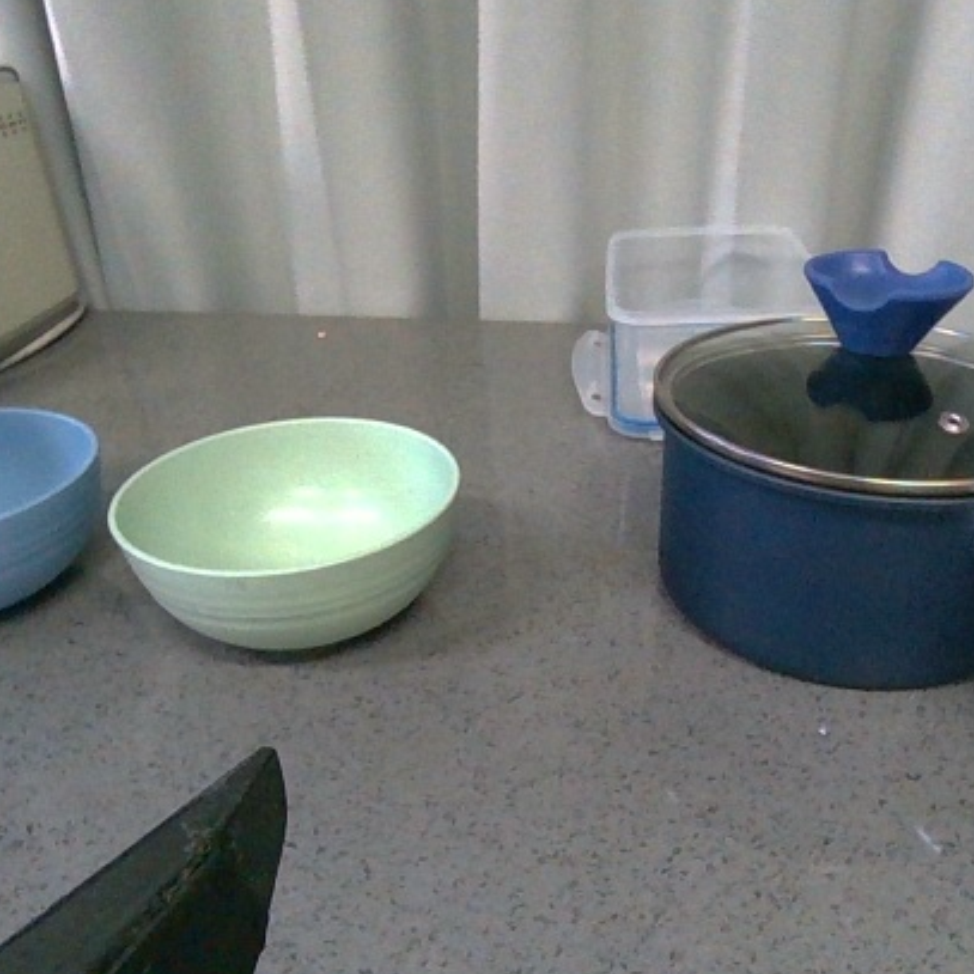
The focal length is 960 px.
Going by the picture, should the green bowl @ (281, 537) be shifted left or right to make it less off-centre? -> right
Dragging the green bowl @ (281, 537) to the left in the image: away from the centre or toward the centre? -> away from the centre
